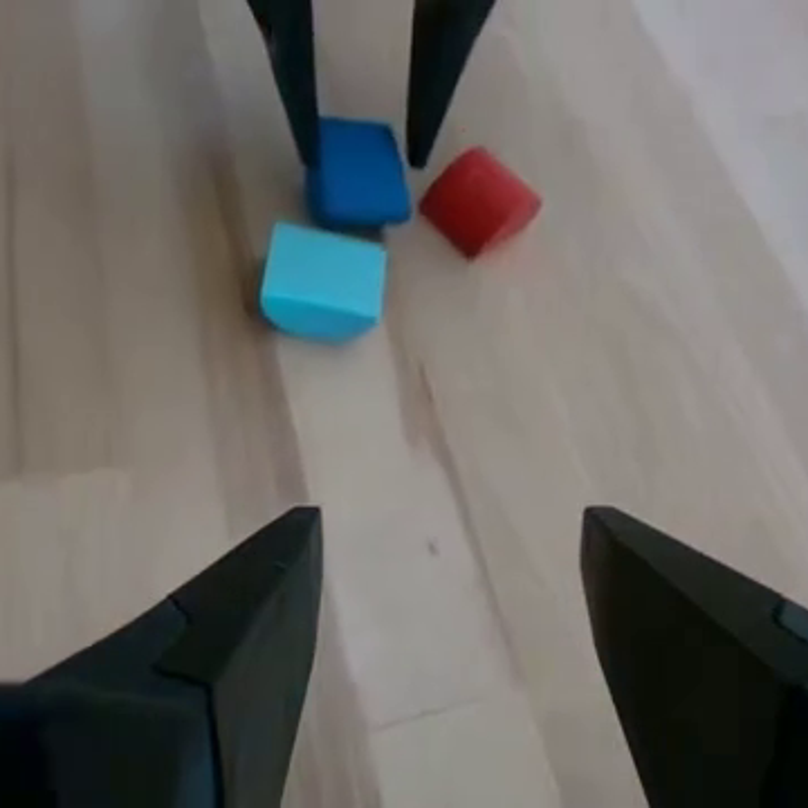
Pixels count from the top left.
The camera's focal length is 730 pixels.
vertical aim offset for the blue block at (322, 288), gripper frame - Up by 1.2 cm.
jaw tip to the red block at (481, 203) distance - 17.8 cm.
TCP advance needed to reach the blue block at (322, 288) - 12.2 cm.
